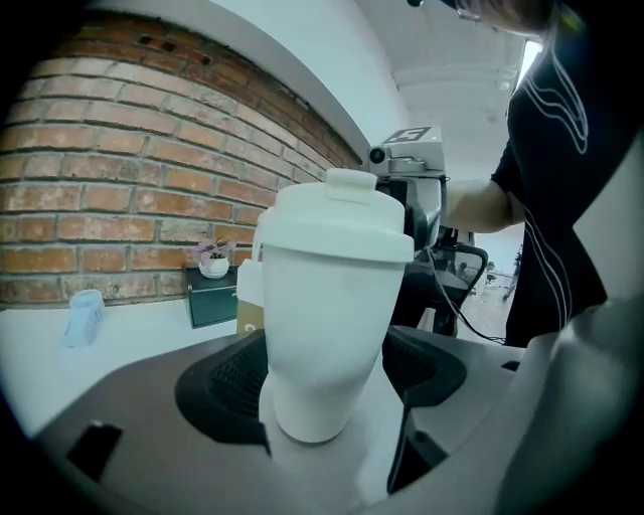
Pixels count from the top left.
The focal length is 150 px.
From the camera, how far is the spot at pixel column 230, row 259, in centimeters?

around 36.8 centimeters

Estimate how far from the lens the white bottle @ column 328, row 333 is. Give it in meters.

around 0.055 meters

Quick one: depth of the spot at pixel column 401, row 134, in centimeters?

around 14.6 centimeters

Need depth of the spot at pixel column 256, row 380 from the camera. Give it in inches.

around 2.5 inches

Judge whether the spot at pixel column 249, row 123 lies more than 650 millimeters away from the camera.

no

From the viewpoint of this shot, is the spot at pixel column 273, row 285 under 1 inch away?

no

